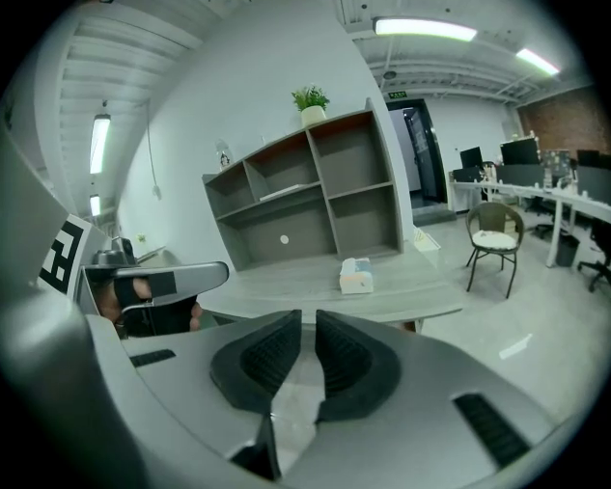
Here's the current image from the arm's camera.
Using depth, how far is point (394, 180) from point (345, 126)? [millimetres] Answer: 289 millimetres.
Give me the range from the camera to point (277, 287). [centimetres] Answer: 53.7 centimetres.
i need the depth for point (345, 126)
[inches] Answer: 18.5 inches.
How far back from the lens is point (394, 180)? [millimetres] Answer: 436 millimetres.
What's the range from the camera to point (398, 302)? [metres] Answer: 0.303 metres.
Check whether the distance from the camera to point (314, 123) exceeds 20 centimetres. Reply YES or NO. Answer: YES.
